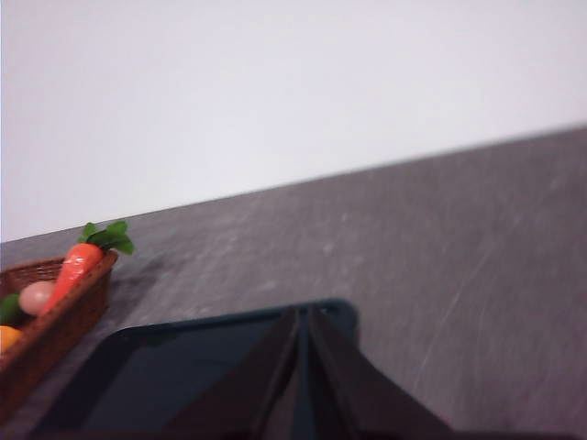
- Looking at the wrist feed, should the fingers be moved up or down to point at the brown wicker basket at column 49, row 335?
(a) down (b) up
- (a)
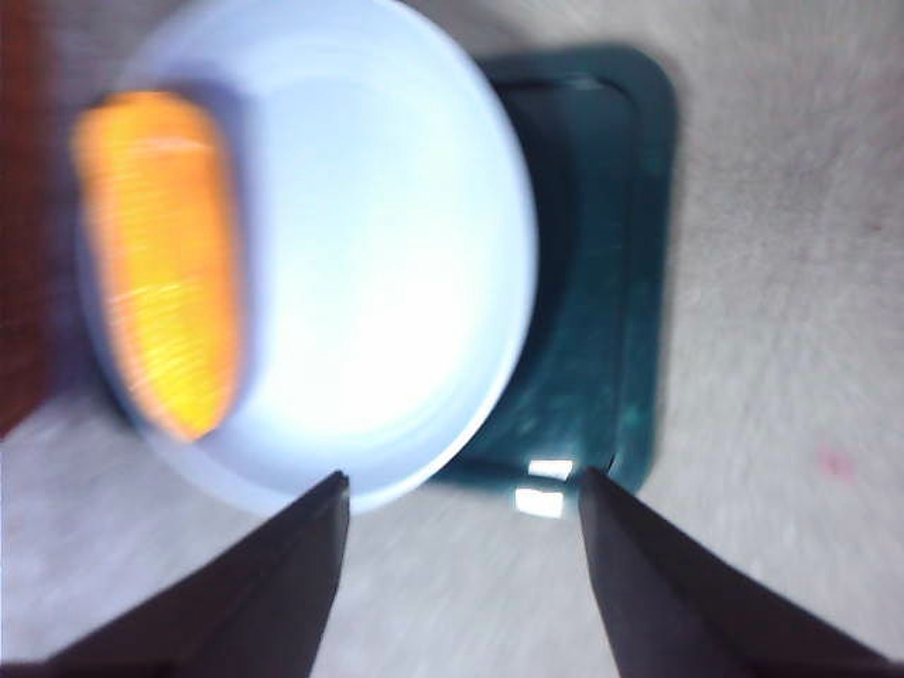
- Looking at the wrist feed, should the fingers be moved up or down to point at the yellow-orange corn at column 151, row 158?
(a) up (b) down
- (a)
